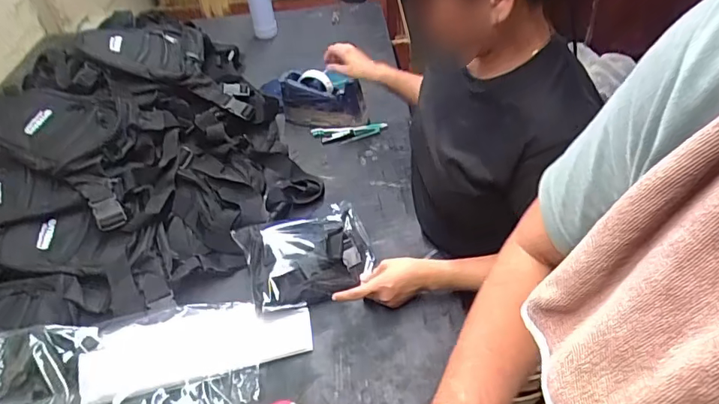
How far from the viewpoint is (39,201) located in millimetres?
851

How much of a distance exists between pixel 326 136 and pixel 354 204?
27.1cm

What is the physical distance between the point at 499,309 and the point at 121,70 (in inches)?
35.18

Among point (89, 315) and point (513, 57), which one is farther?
point (89, 315)

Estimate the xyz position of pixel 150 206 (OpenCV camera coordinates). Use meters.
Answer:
(-0.384, 0.008, 0.901)

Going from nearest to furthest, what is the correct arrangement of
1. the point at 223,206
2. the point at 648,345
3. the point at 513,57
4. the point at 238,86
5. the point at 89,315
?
1. the point at 648,345
2. the point at 513,57
3. the point at 89,315
4. the point at 223,206
5. the point at 238,86

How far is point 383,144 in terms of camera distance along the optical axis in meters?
1.107

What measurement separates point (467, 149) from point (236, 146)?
530 millimetres

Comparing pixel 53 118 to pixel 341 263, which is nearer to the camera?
pixel 341 263

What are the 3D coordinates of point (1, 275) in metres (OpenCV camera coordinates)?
(-0.579, 0.119, 0.794)

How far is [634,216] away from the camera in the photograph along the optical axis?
0.223 m

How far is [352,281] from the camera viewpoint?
825mm

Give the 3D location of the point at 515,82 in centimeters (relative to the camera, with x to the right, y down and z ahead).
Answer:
(20.7, -15.9, 65.2)

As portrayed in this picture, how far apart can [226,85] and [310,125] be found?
0.211 meters

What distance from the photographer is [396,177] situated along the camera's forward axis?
1.026 m

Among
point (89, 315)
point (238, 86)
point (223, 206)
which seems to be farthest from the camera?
point (238, 86)

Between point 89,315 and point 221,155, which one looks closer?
point 89,315

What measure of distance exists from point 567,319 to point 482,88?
465 mm

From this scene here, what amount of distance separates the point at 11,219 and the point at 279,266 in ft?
1.536

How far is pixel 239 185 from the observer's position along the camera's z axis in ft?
3.198

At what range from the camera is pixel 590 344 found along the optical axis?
243 mm

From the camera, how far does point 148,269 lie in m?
0.819

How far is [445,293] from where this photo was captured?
0.782 meters
